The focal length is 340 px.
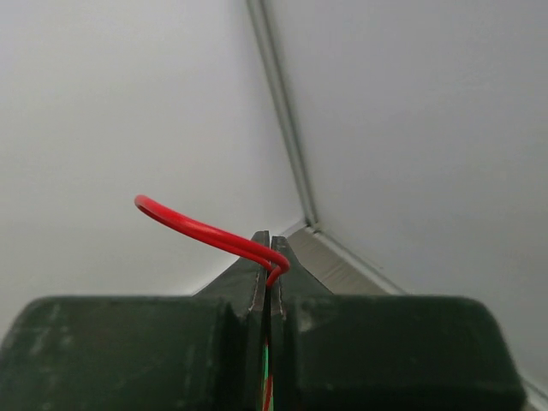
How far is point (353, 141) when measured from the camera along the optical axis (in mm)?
532

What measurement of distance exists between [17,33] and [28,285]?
37.5 cm

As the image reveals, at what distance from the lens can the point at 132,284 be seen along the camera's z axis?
0.640m

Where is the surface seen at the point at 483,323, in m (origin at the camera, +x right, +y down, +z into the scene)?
(0.021, 0.012, 0.033)

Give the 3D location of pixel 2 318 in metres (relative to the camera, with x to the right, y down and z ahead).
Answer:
(-0.441, 0.183, 0.538)

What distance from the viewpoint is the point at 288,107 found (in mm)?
641

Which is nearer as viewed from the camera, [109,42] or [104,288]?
[109,42]

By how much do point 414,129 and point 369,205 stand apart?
19.8 centimetres

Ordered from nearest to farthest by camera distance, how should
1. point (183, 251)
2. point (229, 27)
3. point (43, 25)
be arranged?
point (43, 25) < point (229, 27) < point (183, 251)

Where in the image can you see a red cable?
[188, 224]

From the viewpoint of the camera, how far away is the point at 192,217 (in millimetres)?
655

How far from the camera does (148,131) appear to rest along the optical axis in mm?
547

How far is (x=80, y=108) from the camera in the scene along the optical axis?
0.484 meters

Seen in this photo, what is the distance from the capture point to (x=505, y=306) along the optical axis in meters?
0.437

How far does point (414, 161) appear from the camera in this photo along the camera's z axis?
1.446ft

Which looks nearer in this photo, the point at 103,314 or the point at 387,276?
the point at 103,314

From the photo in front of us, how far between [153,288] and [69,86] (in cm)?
39.3

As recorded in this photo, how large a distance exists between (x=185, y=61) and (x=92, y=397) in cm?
57.9
